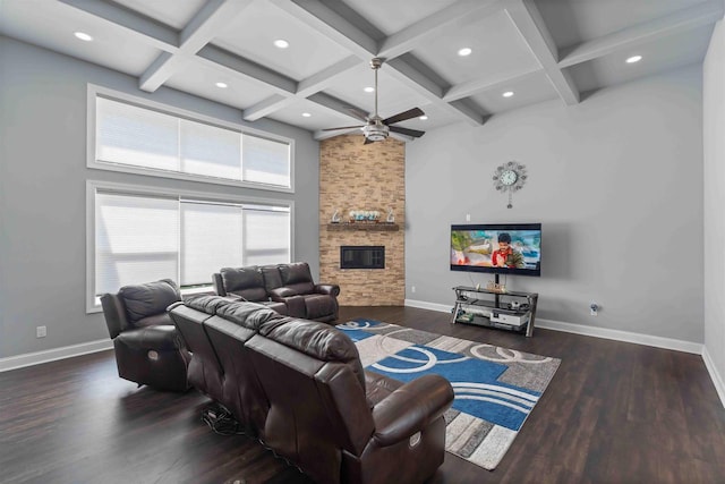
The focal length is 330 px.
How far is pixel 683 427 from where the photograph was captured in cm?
251

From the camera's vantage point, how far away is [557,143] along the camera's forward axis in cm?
515

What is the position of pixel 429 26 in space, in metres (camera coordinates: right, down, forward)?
(0.66, -2.10, 3.26)

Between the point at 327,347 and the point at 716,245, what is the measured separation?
405 cm

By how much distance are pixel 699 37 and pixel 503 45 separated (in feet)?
6.60

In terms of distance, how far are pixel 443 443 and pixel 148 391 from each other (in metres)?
2.66

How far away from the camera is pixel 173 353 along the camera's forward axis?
9.66 feet

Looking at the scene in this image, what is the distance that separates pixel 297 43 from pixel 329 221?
378 cm

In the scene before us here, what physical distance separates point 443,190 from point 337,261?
2588 millimetres

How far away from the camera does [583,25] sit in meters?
3.38

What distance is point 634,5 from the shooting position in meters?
3.08

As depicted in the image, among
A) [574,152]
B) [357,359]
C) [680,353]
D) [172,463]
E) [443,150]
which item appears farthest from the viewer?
[443,150]

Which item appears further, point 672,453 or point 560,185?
point 560,185

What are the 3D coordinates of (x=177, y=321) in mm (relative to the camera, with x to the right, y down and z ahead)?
(-1412, 604, 2551)

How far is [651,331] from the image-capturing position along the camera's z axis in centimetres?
441

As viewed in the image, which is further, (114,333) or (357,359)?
(114,333)

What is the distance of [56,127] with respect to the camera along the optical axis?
12.9 ft

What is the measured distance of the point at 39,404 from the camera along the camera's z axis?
282 cm

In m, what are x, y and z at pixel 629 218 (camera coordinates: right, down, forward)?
(3.64, -0.32, 4.57)

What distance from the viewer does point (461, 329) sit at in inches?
203

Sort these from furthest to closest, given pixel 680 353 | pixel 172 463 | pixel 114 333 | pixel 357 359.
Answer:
1. pixel 680 353
2. pixel 114 333
3. pixel 172 463
4. pixel 357 359

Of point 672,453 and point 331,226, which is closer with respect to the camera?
point 672,453

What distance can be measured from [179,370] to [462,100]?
5216mm
